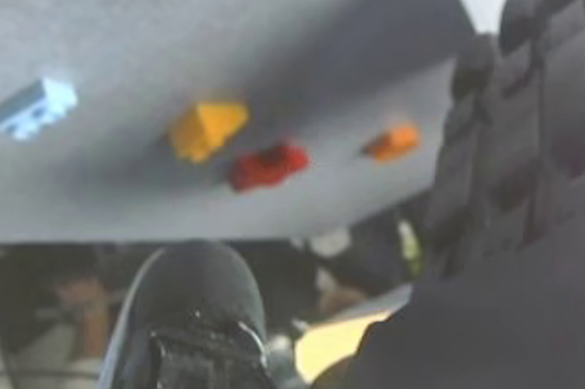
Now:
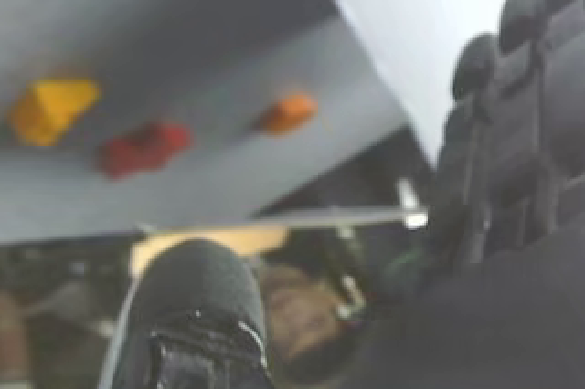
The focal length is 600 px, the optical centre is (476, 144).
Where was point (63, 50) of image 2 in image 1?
[228, 78]
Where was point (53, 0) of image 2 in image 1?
[233, 36]
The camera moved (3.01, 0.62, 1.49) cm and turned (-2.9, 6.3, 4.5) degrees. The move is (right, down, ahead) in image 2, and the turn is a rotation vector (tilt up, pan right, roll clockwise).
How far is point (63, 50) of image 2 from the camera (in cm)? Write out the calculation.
Same point in image 1: (228, 78)
Lens distortion: small
Without the rotation = (228, 78) rotated by (2.9, -6.3, -4.5) degrees = (139, 66)
Shift in x = 139 - 63 = 76 px
Pixels from centre = 139 - 476 = -337 px
Depth = (focal length × move right - pixels from centre × move ahead) / shift = (600 × 3.01 - (-337) × 1.49) / 76 = (1806 - (-502.13)) / 76 = 2308.13 / 76 = 30.4 cm
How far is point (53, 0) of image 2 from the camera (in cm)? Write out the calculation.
Same point in image 1: (233, 36)
Lens distortion: small
Without the rotation = (233, 36) rotated by (2.9, -6.3, -4.5) degrees = (140, 21)
Shift in x = 140 - 53 = 87 px
Pixels from centre = 140 - 476 = -336 px
Depth = (focal length × move right - pixels from centre × move ahead) / shift = (600 × 3.01 - (-336) × 1.49) / 87 = (1806 - (-500.64)) / 87 = 2306.64 / 87 = 26.5 cm
